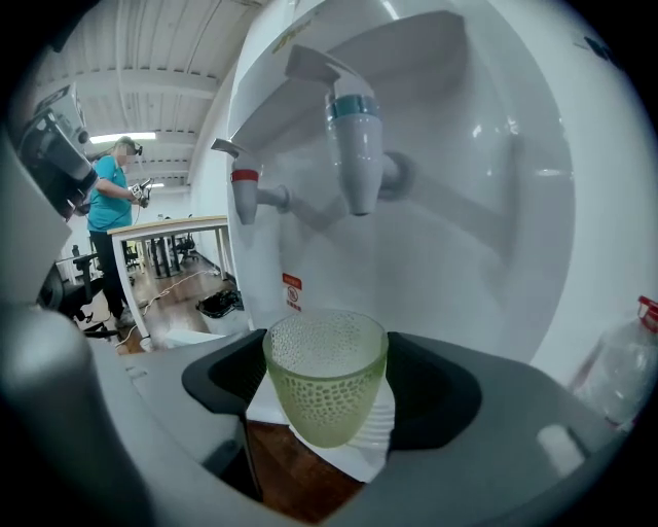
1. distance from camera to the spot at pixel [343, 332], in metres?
Looks like 0.097 metres.
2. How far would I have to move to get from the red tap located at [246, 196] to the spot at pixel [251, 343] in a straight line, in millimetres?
115 millimetres
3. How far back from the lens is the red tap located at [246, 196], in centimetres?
Maybe 11.9 centimetres.
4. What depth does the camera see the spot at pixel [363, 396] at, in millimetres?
Looks like 57 millimetres.
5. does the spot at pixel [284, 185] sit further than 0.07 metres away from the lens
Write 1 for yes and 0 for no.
1
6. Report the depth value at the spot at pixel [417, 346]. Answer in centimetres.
It's 5.9 centimetres away.
